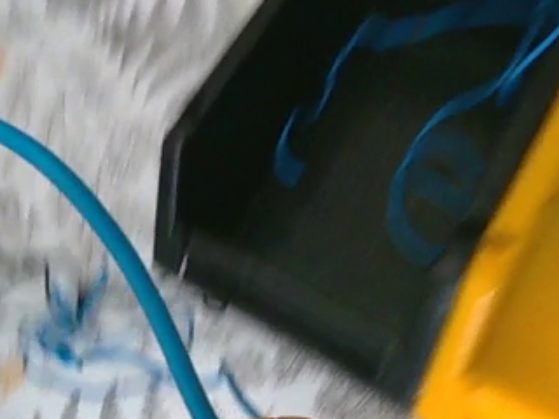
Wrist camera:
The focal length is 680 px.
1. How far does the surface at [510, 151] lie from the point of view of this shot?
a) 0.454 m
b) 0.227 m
b
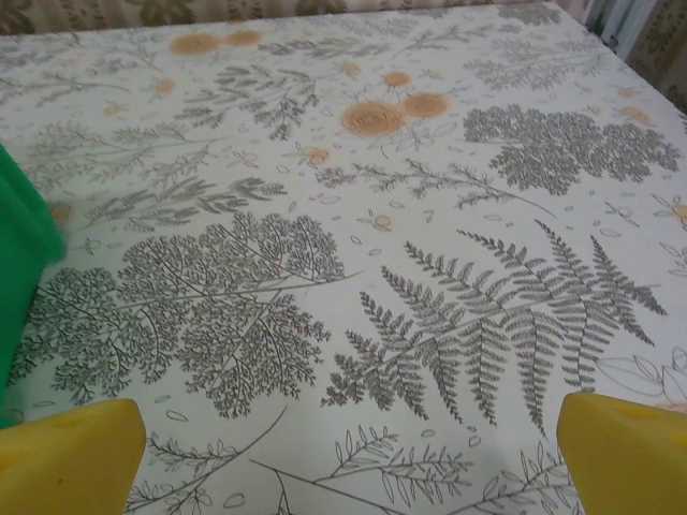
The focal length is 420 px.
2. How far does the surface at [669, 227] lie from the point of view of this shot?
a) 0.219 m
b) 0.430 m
a
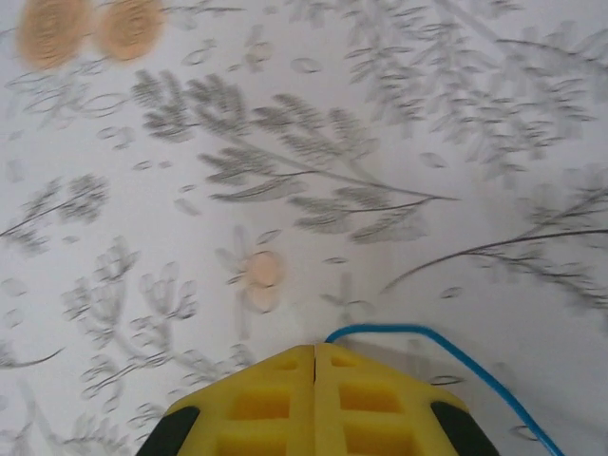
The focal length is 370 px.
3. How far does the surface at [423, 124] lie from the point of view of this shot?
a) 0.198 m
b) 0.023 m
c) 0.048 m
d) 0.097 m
d
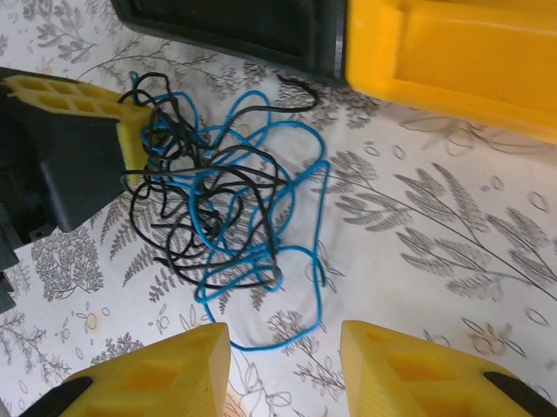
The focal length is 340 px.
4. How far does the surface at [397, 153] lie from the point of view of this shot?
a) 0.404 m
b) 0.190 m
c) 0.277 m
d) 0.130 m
d
